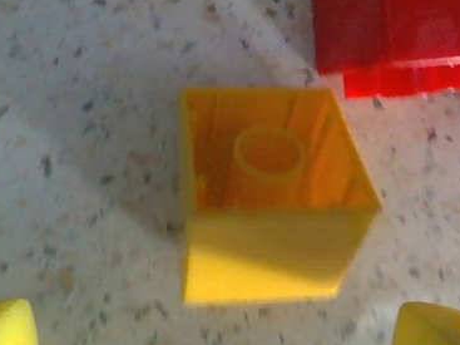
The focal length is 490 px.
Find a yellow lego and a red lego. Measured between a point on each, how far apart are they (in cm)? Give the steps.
Yellow lego: pixel (272, 238), depth: about 8.0 cm
Red lego: pixel (423, 16), depth: about 7.7 cm
Gap across the image: about 4.3 cm
Depth gap = 8.0 - 7.7 = 0.3 cm
Total distance = sqrt(gap across the image^2 + depth gap^2) = sqrt(4.3^2 + 0.3^2) = 4.3 cm
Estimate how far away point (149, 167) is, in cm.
10.4
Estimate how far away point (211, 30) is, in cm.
10.4
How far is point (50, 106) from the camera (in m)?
0.101
